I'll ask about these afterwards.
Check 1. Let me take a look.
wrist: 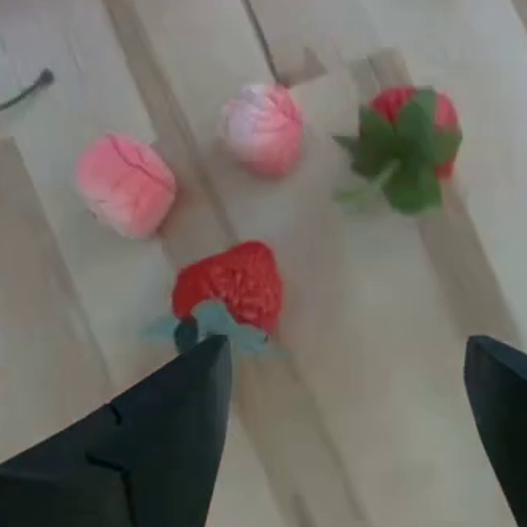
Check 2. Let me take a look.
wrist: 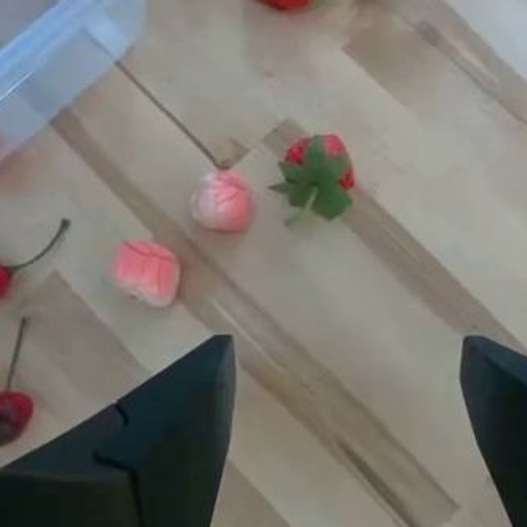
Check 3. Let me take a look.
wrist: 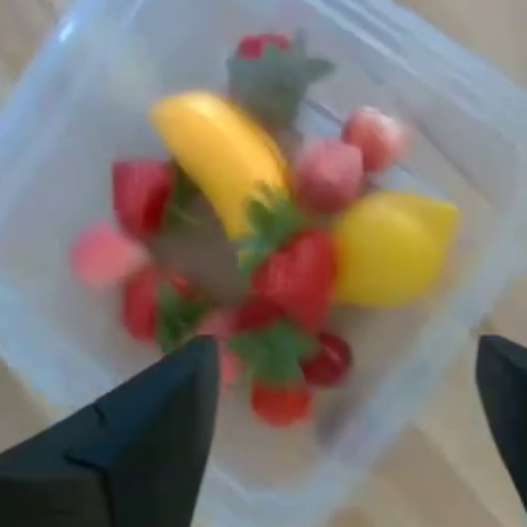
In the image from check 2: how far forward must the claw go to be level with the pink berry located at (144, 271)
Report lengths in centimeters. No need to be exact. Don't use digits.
Eleven centimetres

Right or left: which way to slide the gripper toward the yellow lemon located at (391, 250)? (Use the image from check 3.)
Right

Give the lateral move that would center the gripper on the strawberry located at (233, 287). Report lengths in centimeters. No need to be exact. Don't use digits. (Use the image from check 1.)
Left three centimetres

